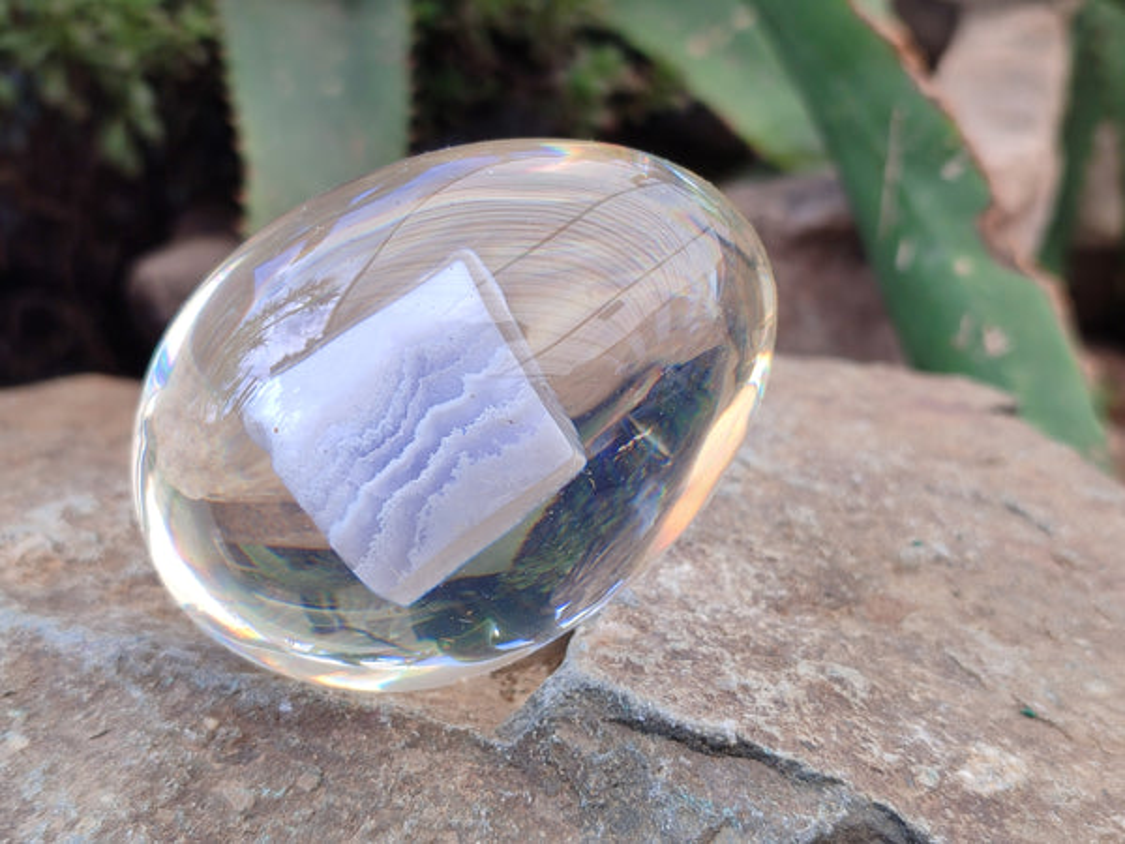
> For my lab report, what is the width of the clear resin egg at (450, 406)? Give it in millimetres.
45mm
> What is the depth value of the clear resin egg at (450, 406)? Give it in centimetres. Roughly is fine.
15cm
